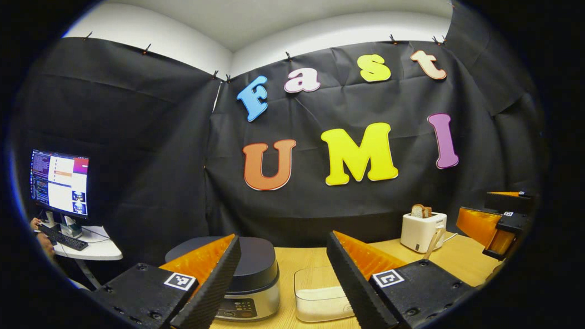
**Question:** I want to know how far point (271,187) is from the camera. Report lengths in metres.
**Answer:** I'd say 0.865 metres.

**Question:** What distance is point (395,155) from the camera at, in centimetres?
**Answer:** Close to 68.1 centimetres.

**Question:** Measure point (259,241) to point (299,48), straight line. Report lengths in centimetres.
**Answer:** Around 160.0 centimetres, point to point.

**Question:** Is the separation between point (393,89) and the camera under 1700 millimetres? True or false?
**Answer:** true

